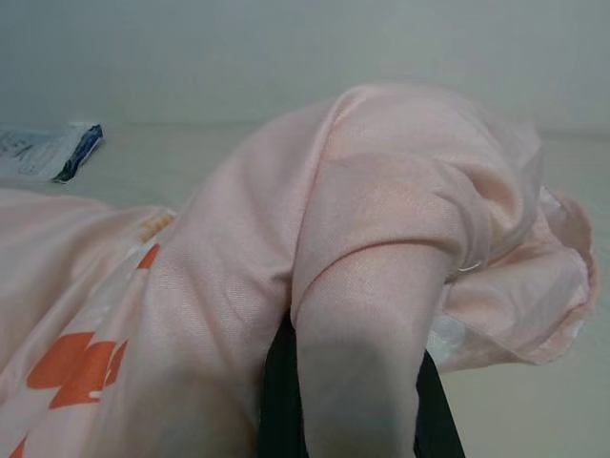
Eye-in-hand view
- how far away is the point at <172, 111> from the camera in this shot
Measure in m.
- Around 0.874 m.
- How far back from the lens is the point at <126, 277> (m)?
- Maybe 0.134 m.
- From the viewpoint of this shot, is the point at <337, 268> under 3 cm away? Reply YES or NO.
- NO
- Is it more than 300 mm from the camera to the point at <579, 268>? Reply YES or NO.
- NO
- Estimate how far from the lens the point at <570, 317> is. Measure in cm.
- Approximately 13.2 cm.
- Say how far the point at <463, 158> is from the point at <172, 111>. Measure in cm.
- They're about 88.1 cm apart.
